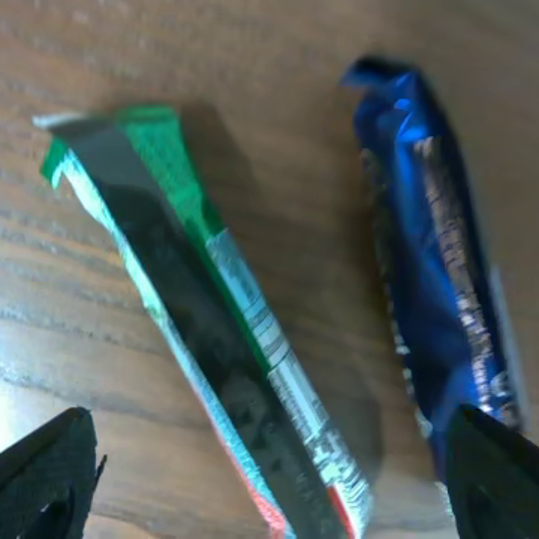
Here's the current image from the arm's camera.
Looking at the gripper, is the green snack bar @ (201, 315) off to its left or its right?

left

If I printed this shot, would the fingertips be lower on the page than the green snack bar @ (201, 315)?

yes

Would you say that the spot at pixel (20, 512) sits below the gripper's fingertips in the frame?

yes

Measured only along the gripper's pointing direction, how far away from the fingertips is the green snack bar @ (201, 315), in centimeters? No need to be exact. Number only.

2

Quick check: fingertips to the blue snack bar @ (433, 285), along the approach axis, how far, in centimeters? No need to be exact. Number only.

4

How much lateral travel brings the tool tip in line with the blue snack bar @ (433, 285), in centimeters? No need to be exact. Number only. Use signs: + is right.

4

